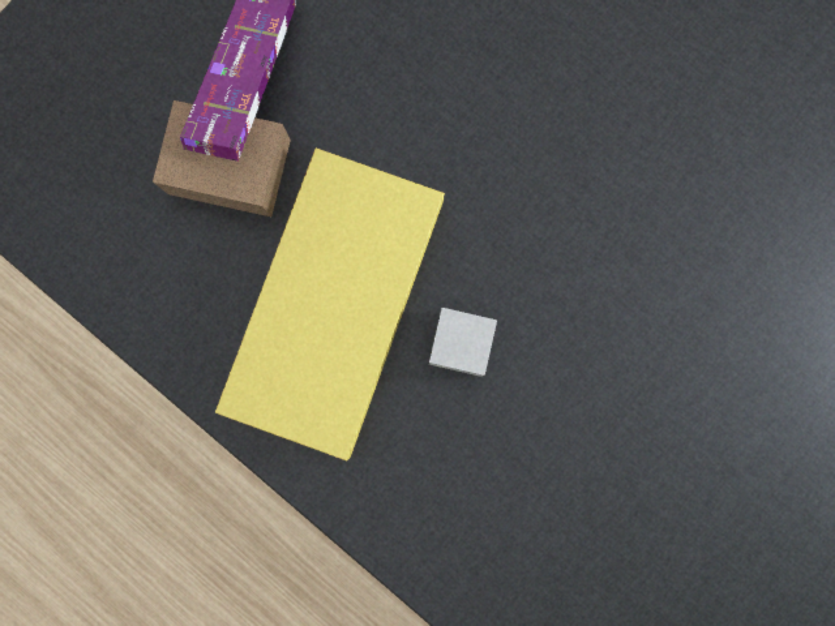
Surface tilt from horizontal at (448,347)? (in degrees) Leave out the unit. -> 0
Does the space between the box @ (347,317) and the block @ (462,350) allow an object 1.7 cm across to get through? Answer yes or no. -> yes
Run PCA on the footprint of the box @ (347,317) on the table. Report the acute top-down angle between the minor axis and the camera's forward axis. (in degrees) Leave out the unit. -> 70
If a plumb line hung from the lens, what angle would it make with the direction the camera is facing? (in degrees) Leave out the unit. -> 5
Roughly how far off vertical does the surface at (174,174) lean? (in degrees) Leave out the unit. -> 90
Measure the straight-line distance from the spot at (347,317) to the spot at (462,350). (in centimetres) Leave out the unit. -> 9.3
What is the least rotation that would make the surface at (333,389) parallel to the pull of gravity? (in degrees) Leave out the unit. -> 90
